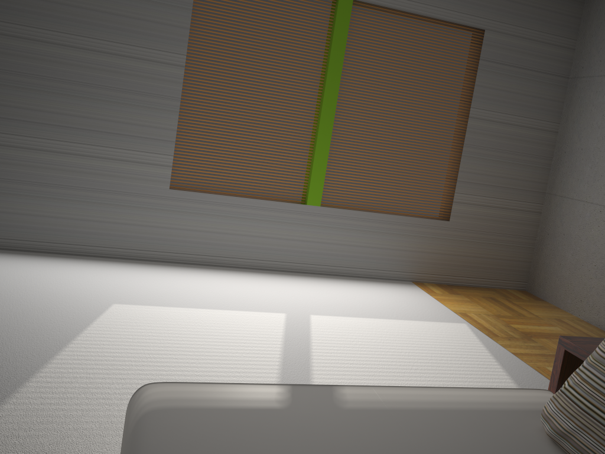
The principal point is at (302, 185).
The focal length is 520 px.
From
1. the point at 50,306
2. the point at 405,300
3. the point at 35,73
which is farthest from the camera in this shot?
the point at 405,300

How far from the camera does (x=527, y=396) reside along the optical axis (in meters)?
1.92

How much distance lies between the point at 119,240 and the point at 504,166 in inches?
152

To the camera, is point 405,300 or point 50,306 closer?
point 50,306

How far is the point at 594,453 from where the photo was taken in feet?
4.75

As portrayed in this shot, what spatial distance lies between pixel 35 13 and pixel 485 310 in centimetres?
458

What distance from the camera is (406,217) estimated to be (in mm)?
5215

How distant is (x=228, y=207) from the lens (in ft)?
15.6

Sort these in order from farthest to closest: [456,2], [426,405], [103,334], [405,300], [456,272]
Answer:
[456,272], [456,2], [405,300], [103,334], [426,405]

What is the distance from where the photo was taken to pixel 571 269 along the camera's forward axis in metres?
5.13

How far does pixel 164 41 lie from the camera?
4.42 m

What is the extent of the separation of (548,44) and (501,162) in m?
1.28

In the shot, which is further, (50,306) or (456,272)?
(456,272)

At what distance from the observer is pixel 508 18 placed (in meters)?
5.19

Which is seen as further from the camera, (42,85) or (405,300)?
(405,300)

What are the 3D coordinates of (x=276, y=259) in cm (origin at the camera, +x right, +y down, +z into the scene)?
(-25, 70, 494)

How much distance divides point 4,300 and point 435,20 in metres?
4.32

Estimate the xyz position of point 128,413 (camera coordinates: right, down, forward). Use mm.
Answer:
(-513, 673, 1541)

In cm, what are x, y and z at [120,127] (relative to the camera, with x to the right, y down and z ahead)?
(-154, -49, 443)

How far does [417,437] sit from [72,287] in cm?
296

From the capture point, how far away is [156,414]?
1.46 m

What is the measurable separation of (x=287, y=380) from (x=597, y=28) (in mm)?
4610

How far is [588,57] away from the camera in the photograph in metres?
5.24
